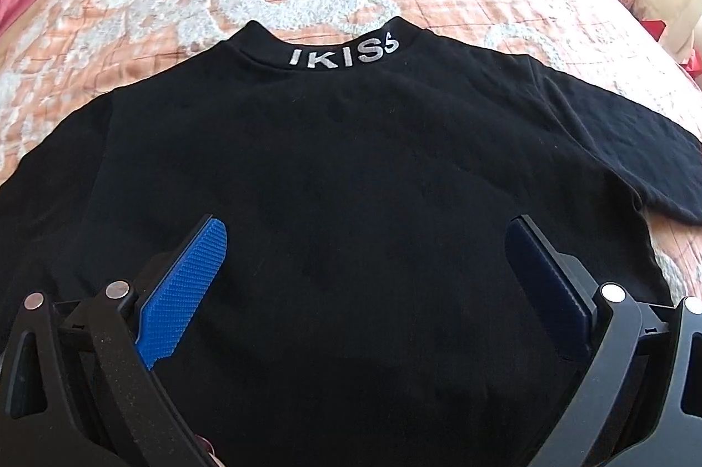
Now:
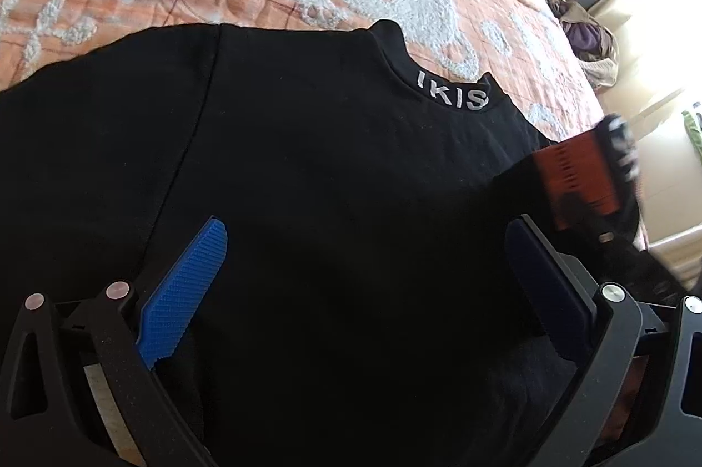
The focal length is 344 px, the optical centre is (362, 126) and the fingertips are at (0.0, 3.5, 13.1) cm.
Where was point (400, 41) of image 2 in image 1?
[264, 34]
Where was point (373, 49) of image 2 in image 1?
[233, 52]
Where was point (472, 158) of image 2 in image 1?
[372, 108]
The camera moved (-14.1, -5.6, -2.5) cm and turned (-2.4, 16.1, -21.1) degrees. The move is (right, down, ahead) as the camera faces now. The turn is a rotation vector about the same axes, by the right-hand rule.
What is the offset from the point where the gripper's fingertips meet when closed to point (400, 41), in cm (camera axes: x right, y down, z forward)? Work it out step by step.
In image 1: (264, 34)
Lens distortion: small
With the camera's turn undone = (264, 34) rotated by (2.4, -16.1, 21.1) degrees = (198, -45)
Disparity in x = 198 - 400 = -202 px
Pixels from centre = 198 - 362 = -164 px
Depth = (focal length * move right - pixels from centre * move ahead) / disparity = (344 * (-14.1) - (-164) * (-2.5)) / (-202) = (-4850.4 - 410) / (-202) = -5260.4 / (-202) = 26.0 cm
Right of the camera ~ 2.9 cm
Down from the camera ~ -6.6 cm
Offset = (right, down, depth) - fingertips = (2.9, -6.6, 26.0) - (0.0, 3.5, 13.1) = (2.9, -10.1, 12.9) cm
Between the fingers? no
